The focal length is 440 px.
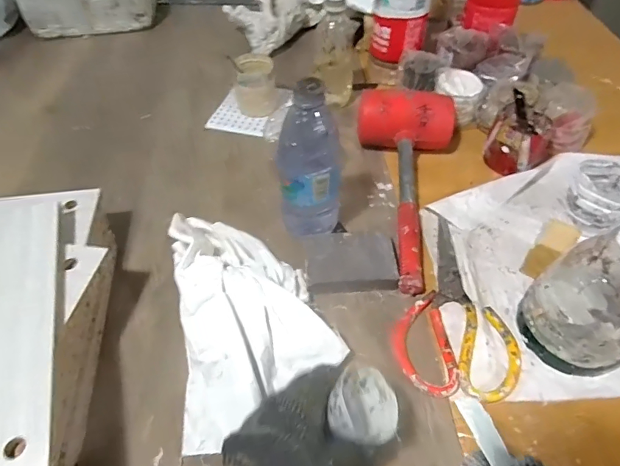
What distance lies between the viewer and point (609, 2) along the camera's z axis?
3.985ft

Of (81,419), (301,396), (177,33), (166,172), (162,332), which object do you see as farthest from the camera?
(177,33)

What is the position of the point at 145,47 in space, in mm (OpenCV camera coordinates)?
(-313, -352, 845)

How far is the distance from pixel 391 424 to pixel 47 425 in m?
0.25

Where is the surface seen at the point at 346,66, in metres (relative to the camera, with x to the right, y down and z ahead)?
(0.054, -0.244, 0.652)

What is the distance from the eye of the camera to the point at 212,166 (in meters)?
0.64

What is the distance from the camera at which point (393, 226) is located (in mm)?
527

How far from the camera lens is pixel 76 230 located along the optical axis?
0.47m

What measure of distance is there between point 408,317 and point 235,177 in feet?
1.04

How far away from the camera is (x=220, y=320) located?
41.8cm

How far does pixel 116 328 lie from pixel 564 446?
1.452ft

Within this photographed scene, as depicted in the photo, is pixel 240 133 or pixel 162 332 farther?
pixel 240 133

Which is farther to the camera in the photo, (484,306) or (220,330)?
(484,306)

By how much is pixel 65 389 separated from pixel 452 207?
457mm

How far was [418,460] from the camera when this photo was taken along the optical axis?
387 millimetres

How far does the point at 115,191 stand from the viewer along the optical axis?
1.896 feet

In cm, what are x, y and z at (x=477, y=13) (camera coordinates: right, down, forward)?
(26.2, -34.2, 69.4)

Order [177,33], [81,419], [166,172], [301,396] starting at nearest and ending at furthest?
[301,396] < [81,419] < [166,172] < [177,33]

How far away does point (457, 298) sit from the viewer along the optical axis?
475 mm

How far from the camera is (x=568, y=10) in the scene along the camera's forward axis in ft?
2.86

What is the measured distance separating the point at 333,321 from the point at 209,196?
25.2 cm

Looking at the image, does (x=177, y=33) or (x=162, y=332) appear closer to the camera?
(x=162, y=332)

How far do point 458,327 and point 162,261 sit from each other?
1.114 feet
